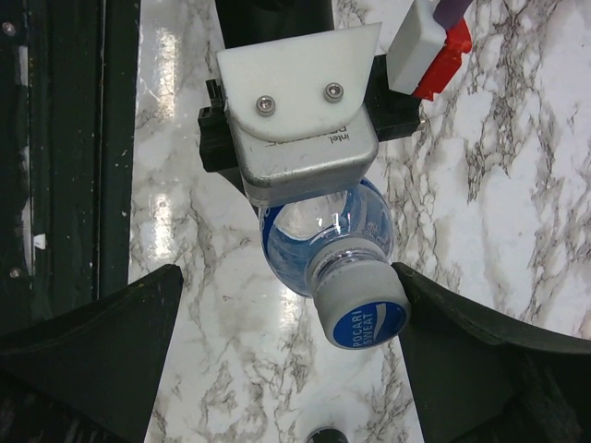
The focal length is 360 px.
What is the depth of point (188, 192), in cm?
38.6
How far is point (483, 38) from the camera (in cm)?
38.7
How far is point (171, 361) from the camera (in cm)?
42.2
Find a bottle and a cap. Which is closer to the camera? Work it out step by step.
Bottle: pixel (335, 246), depth: about 13.5 cm
Cap: pixel (362, 304), depth: about 11.4 cm
Depths: 11.4 < 13.5
Closer: cap
